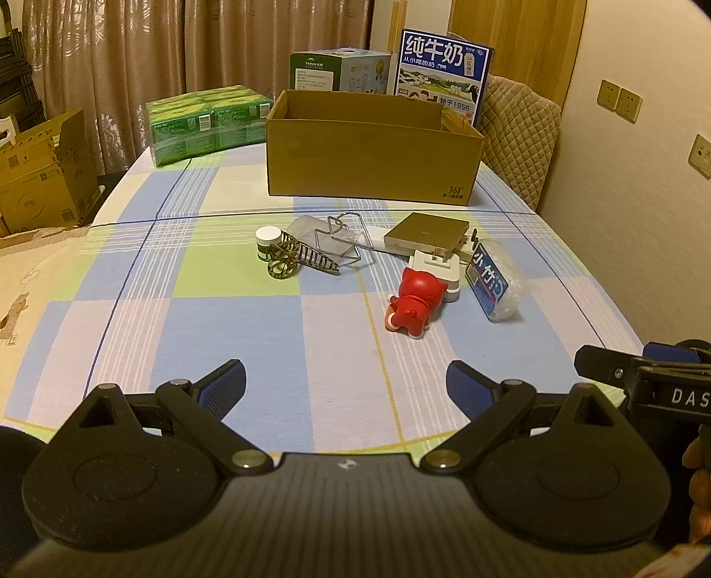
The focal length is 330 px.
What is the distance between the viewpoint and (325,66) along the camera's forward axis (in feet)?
1.836

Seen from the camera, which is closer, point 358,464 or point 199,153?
point 358,464

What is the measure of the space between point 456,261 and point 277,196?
0.292 meters

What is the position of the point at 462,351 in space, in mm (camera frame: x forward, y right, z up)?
(314, 116, -69)

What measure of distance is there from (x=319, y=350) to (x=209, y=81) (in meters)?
1.535

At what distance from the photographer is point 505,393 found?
0.084 meters

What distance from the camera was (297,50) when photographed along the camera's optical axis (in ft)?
4.144

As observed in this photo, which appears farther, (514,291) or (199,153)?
(199,153)

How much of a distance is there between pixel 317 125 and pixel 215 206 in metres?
0.197

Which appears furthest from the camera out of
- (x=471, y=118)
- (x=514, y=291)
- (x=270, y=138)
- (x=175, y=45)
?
(x=175, y=45)

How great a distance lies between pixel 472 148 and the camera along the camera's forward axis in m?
0.458

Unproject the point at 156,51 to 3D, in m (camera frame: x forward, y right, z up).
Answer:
(1.092, -0.908, 1.104)

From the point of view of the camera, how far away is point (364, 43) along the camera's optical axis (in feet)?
4.214

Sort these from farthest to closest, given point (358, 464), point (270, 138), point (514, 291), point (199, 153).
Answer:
point (199, 153) > point (270, 138) > point (514, 291) > point (358, 464)

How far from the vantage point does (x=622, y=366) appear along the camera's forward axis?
0.125 meters

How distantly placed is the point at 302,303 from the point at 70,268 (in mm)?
344

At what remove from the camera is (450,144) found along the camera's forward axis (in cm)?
45.1

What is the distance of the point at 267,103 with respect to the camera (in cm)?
60.8

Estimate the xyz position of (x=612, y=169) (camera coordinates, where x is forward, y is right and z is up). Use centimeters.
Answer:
(71.9, 80.2, 34.3)

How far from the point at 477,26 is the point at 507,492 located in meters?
1.005

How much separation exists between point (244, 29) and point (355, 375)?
5.320ft

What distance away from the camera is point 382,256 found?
1.366ft

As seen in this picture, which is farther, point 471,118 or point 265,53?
point 265,53
